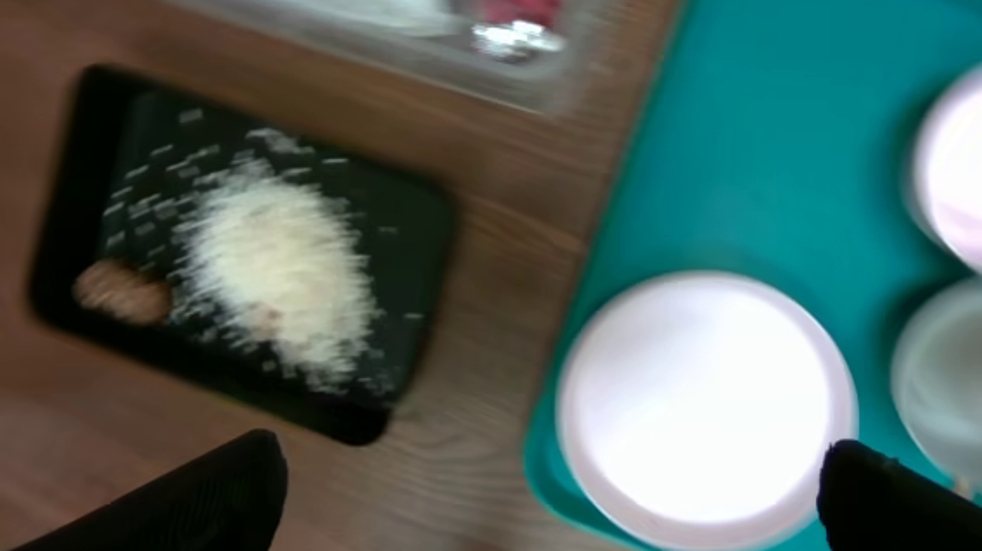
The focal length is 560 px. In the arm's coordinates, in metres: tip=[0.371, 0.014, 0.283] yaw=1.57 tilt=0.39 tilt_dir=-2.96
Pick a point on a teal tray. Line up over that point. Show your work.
Teal tray: at (832, 37)
Going straight down, the gripper lands at: (586, 285)
Gap right in the image ≈ 0.152 m
Gap up in the image ≈ 0.161 m
Image right, in the arm's axes = (cos(yaw), sin(yaw)) = (cos(1.57), sin(1.57)) = (0.001, 1.000)
Image up, in the arm's axes = (-sin(yaw), cos(yaw)) = (-1.000, 0.001)
Move = gap right × image right + gap up × image up = 0.152 × (0.001, 1.000) + 0.161 × (-1.000, 0.001) = (-0.161, 0.152) m
Target = tip + move = (0.371, 0.014) + (-0.161, 0.152) = (0.210, 0.166) m
Length of the move = √((-0.161)² + 0.152²) = 0.221 m
Already lined up (within 0.02 m)? 0.221 ≥ 0.02, so no
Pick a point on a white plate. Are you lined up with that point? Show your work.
White plate: at (709, 398)
Going straight down, the gripper lands at: (586, 285)
Gap right in the image ≈ 0.084 m
Gap up in the image ≈ -0.075 m
Image right, in the arm's axes = (cos(yaw), sin(yaw)) = (cos(1.57), sin(1.57)) = (0.001, 1.000)
Image up, in the arm's axes = (-sin(yaw), cos(yaw)) = (-1.000, 0.001)
Move = gap right × image right + gap up × image up = 0.084 × (0.001, 1.000) + (-0.075) × (-1.000, 0.001) = (0.075, 0.084) m
Target = tip + move = (0.371, 0.014) + (0.075, 0.084) = (0.446, 0.098) m
Length of the move = √(0.075² + 0.084²) = 0.113 m
Lined up (within 0.02 m)? 0.113 ≥ 0.02, so no
